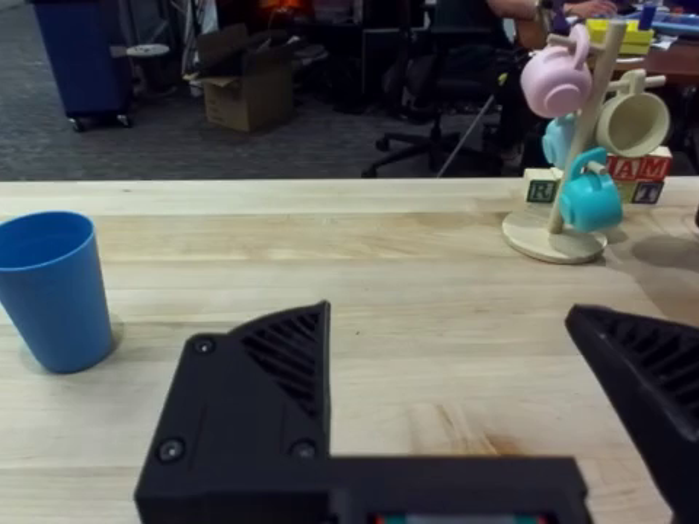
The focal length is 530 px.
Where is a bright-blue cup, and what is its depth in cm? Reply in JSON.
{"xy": [67, 312], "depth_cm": 36.8}
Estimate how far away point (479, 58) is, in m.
1.980
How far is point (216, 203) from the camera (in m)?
0.621
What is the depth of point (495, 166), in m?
2.246
